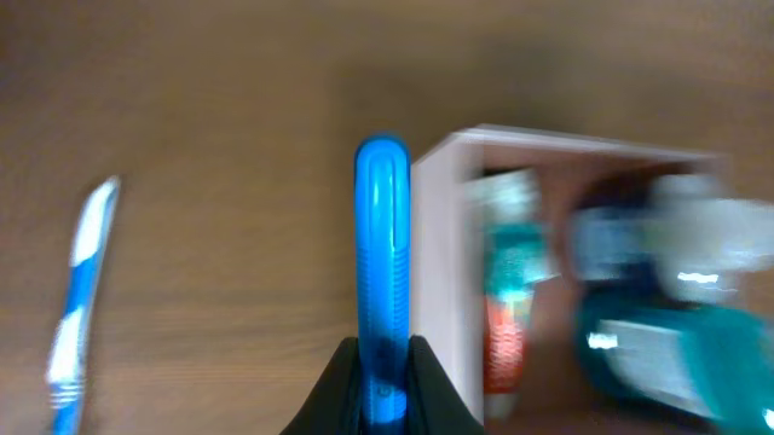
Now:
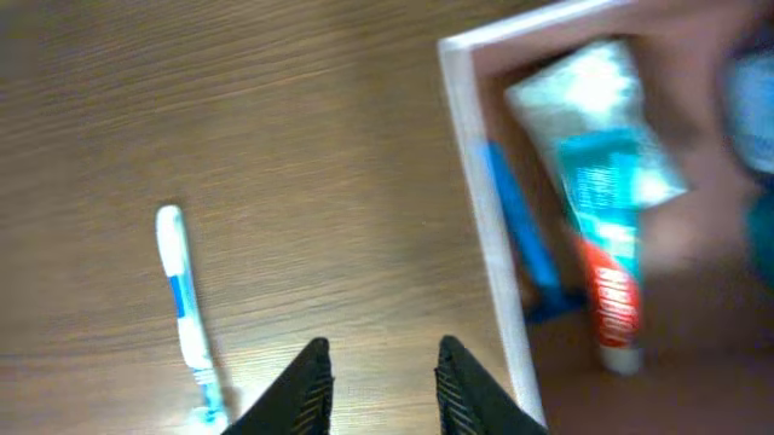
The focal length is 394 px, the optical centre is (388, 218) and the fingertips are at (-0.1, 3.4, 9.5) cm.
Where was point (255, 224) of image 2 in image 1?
[203, 230]
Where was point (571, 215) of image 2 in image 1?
[490, 281]
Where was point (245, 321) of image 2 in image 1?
[150, 331]
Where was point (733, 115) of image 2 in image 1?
[572, 242]
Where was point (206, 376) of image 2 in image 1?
[70, 392]
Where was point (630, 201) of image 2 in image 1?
[527, 277]
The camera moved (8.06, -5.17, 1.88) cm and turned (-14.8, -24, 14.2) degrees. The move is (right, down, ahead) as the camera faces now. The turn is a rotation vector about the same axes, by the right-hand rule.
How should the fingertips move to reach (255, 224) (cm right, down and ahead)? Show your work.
Same point in image 1: (203, 230)
Lens distortion: small
Corrected for the turn = (203, 230) rotated by (14.8, 24, -14.2) degrees = (374, 152)
Disparity in x = 374 - 255 = 119 px
Pixels from centre = 374 - 388 = -14 px
Depth = (focal length × move right - pixels from centre × move ahead) / disparity = (394 × 8.06 - (-14) × 1.88) / 119 = (3175.64 - (-26.32)) / 119 = 3201.96 / 119 = 26.9 cm
Right of the camera = (x - centre x) × depth / focal length = (255 - 388) × 26.9 / 394 = -9.1 cm
Down from the camera = (y - centre y) × depth / focal length = (224 - 218) × 26.9 / 394 = 0.4 cm
From the fingertips = (right, down, depth) - fingertips = (-9.1, 0.4, 26.9) - (-0.1, 3.4, 9.5) = (-9.0, -3.0, 17.4) cm
Is that point where the fingertips would close? no
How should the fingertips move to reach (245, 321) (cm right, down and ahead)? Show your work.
Same point in image 1: (150, 331)
Lens distortion: small
Corrected for the turn = (150, 331) rotated by (14.8, 24, -14.2) degrees = (360, 245)
Disparity in x = 360 - 245 = 115 px
Pixels from centre = 360 - 388 = -28 px
Depth = (focal length × move right - pixels from centre × move ahead) / disparity = (394 × 8.06 - (-28) × 1.88) / 115 = (3175.64 - (-52.64)) / 115 = 3228.28 / 115 = 28.1 cm
Right of the camera = (x - centre x) × depth / focal length = (245 - 388) × 28.1 / 394 = -10.2 cm
Down from the camera = (y - centre y) × depth / focal length = (321 - 218) × 28.1 / 394 = 7.3 cm
From the fingertips = (right, down, depth) - fingertips = (-10.2, 7.3, 28.1) - (-0.1, 3.4, 9.5) = (-10.1, 3.9, 18.6) cm
Is that point where the fingertips would close? no
